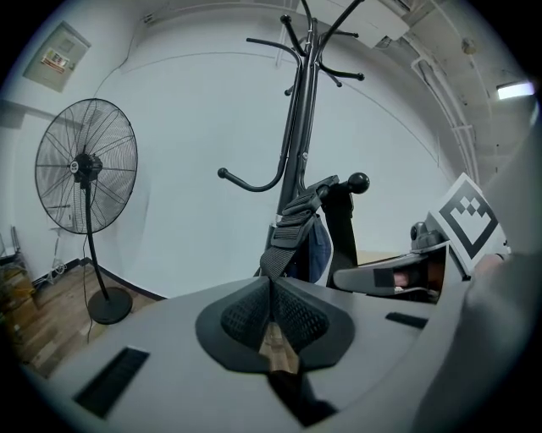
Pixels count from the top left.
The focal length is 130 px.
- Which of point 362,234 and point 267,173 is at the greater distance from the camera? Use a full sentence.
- Of point 362,234 and point 267,173, the one with the larger depth is point 362,234.
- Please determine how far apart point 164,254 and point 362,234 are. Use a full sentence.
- As the crow flies, point 164,254 to point 362,234 is 1.581 m.
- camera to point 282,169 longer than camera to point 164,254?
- no
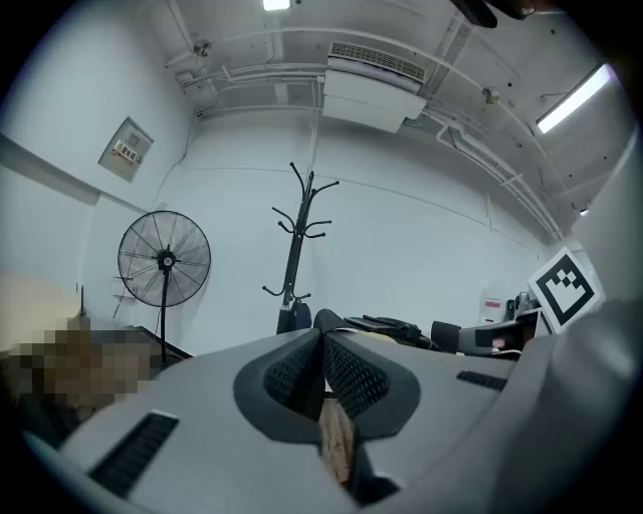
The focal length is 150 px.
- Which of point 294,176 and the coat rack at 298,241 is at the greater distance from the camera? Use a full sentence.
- Of point 294,176 and the coat rack at 298,241, the one with the larger depth is point 294,176.
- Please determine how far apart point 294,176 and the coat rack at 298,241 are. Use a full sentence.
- As the crow flies, point 294,176 to the coat rack at 298,241 is 1.039 m.
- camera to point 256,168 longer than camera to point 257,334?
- yes
